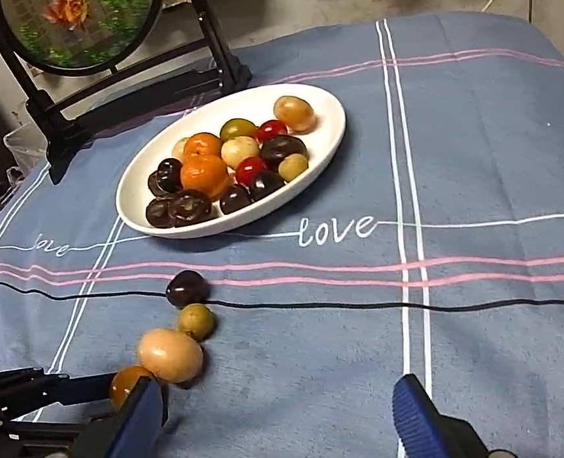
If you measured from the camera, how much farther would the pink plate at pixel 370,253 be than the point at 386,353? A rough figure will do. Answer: This photo doesn't show any pink plate.
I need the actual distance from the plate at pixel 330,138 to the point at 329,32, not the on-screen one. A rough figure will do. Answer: Roughly 34 centimeters.
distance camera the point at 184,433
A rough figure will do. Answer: 23 centimeters from the camera.
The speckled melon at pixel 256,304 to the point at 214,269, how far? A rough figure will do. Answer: No speckled melon in view, so I can't say.
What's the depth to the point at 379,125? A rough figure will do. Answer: That's 39 centimeters.
